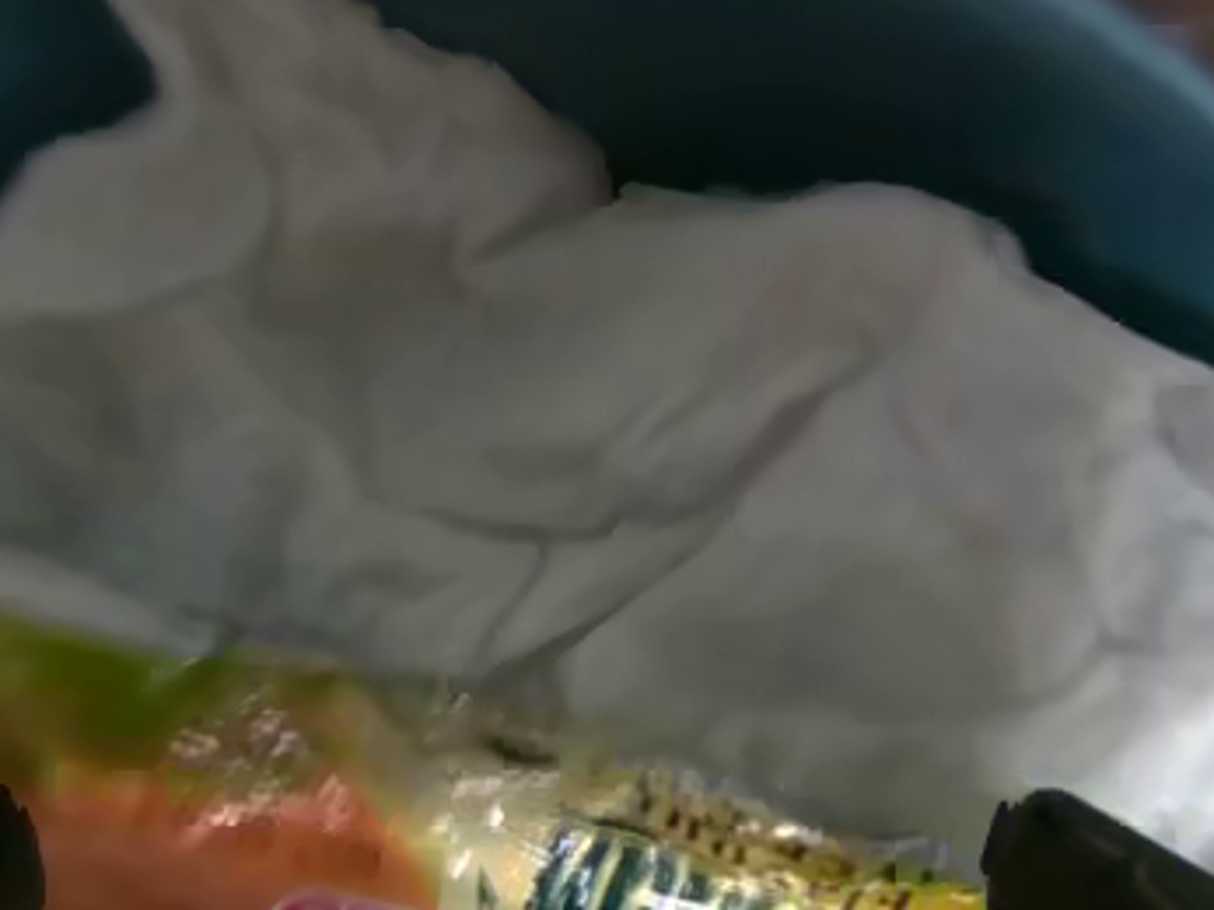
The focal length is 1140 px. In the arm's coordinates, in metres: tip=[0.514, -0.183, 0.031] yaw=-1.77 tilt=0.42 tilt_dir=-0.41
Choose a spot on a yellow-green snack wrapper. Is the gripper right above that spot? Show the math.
Yellow-green snack wrapper: pixel (376, 887)
Going straight down, the gripper lands at: (500, 843)
Gap right in the picture ≈ -0.011 m
Gap up in the picture ≈ -0.003 m
Picture right, in the arm's axes = (cos(yaw), sin(yaw)) = (cos(-1.77), sin(-1.77)) = (-0.198, -0.980)
Picture up, in the arm's axes = (-sin(yaw), cos(yaw)) = (0.980, -0.198)
Move = gap right × picture right + gap up × picture up = -0.011 × (-0.198, -0.980) + (-0.003) × (0.980, -0.198) = (-0.001, 0.011) m
Goal = tip + move = (0.514, -0.183) + (-0.001, 0.011) = (0.513, -0.172) m
Length of the move = √((-0.001)² + 0.011²) = 0.011 m
Lined up (within 0.02 m)? 0.011 < 0.02, so yes
